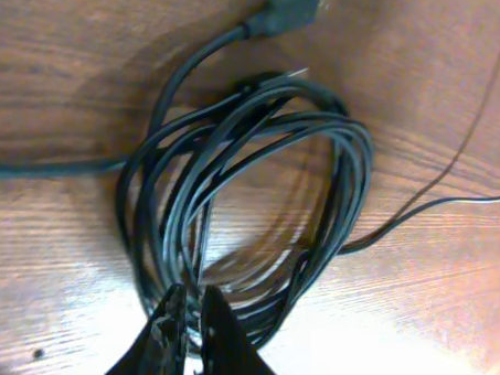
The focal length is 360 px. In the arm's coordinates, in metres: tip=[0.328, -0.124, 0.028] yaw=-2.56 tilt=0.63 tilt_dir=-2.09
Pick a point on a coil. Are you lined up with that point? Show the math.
Coil: at (152, 209)
Spot straight below the gripper: (140, 255)
Offset right in the image ≈ 0.004 m
Offset up in the image ≈ 0.017 m
Image right, in the arm's axes = (cos(yaw), sin(yaw)) = (cos(-2.56), sin(-2.56)) = (-0.836, -0.549)
Image up, in the arm's axes = (-sin(yaw), cos(yaw)) = (0.549, -0.836)
Move = offset right · image right + offset up · image up = 0.004 · (-0.836, -0.549) + 0.017 · (0.549, -0.836) = (0.006, -0.016) m
Target = tip + move = (0.328, -0.124) + (0.006, -0.016) = (0.334, -0.140) m
Distance to move = √(0.006² + (-0.016)²) = 0.017 m
Lined up (within 0.02 m)? 0.017 < 0.02, so yes
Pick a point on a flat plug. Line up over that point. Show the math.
Flat plug: at (291, 9)
Spot straight below the gripper: (140, 255)
Offset right in the image ≈ 0.062 m
Offset up in the image ≈ 0.089 m
Image right, in the arm's axes = (cos(yaw), sin(yaw)) = (cos(-2.56), sin(-2.56)) = (-0.836, -0.549)
Image up, in the arm's axes = (-sin(yaw), cos(yaw)) = (0.549, -0.836)
Move = offset right · image right + offset up · image up = 0.062 · (-0.836, -0.549) + 0.089 · (0.549, -0.836) = (-0.003, -0.108) m
Target = tip + move = (0.328, -0.124) + (-0.003, -0.108) = (0.325, -0.232) m
Distance to move = √((-0.003)² + (-0.108)²) = 0.108 m
Lined up to begin with (within 0.02 m)? 0.108 ≥ 0.02, so no
